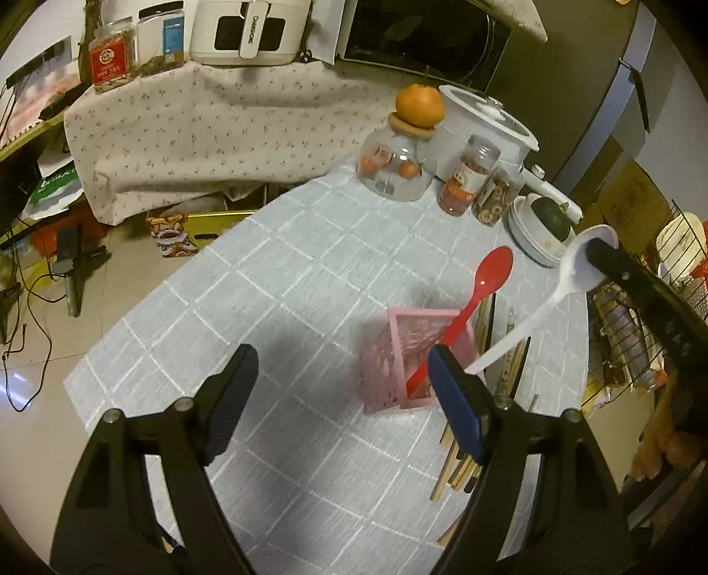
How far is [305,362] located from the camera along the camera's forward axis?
262 mm

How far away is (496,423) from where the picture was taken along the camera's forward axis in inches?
2.43

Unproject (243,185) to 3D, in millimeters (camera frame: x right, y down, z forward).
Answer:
(-226, -213, 572)

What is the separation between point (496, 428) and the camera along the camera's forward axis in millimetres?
61

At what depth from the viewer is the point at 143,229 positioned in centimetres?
60.1

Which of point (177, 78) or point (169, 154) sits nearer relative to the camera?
point (177, 78)

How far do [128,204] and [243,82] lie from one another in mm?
355

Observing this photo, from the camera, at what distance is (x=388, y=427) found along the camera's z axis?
0.785 feet

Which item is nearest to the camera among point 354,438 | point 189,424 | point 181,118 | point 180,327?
point 189,424

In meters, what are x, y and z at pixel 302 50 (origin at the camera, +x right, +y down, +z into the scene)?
(-0.088, -0.503, 0.438)

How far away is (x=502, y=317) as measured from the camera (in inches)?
13.68

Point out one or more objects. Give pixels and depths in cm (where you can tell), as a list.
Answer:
- grey checked tablecloth (275, 283): 30.4 cm
- pink perforated basket (398, 354): 18.1 cm
- red spoon (484, 283): 19.6 cm
- white spoon (571, 270)
- wire rack (677, 247)

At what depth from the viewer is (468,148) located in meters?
0.36

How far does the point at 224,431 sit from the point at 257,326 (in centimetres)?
20.7

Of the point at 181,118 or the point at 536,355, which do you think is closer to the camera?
the point at 536,355

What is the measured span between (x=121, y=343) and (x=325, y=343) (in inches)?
9.14

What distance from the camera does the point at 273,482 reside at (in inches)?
7.41

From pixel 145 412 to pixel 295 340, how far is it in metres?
0.18
